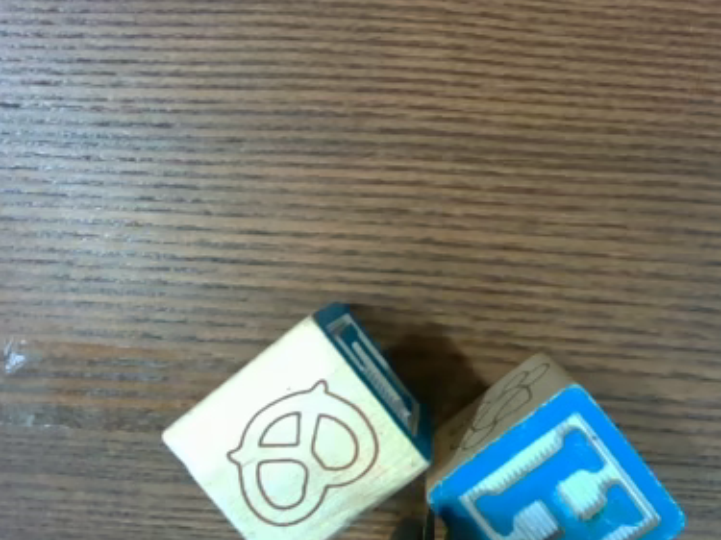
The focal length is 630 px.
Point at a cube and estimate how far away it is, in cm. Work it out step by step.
Pixel: (298, 444)
Opposite edges: (248, 364), (359, 511)
Span in pixels = sqrt((359 - 248)**2 + (511 - 364)**2) = 184 px
Physical span ~ 2.8 cm
Depth = focal length * physical span / span in pixels = 630 * 2.8 / 184 = 9.6 cm
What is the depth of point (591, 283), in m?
0.122
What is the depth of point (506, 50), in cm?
11.7
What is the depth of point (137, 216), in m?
0.120
